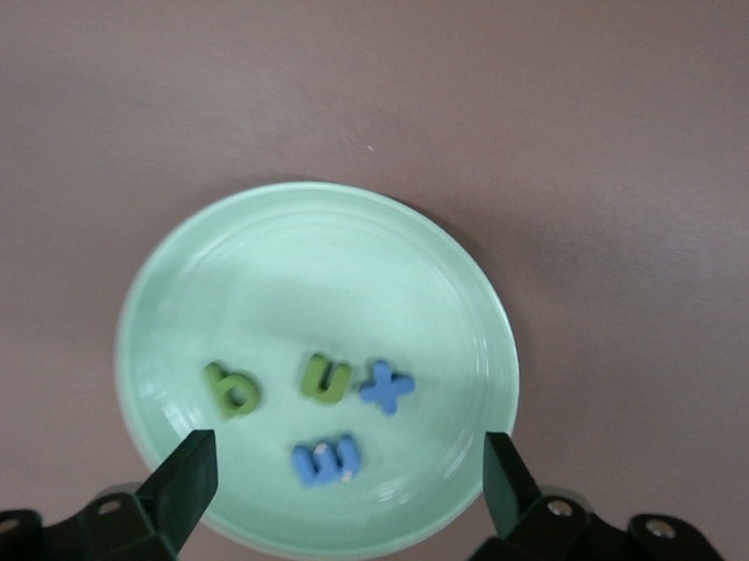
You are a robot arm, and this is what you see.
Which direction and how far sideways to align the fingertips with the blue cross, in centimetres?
right by 1.5 cm
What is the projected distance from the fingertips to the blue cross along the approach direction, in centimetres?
around 7.7 cm
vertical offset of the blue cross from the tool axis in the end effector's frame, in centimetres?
up by 0.1 cm
